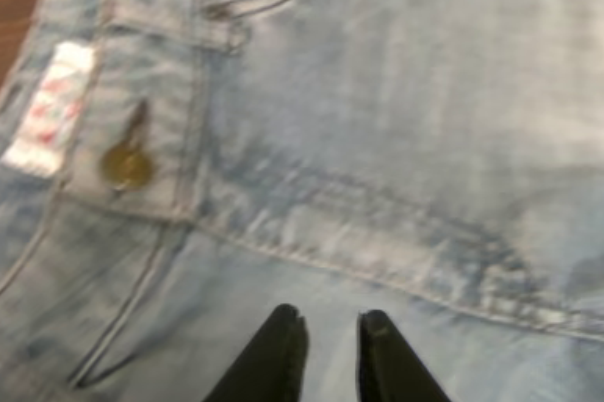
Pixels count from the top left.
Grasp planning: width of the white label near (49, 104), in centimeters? 1.7 cm.
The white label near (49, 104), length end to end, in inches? 2.1 in.
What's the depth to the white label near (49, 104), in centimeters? 18.8 cm.
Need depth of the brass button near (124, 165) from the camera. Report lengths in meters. 0.190 m.
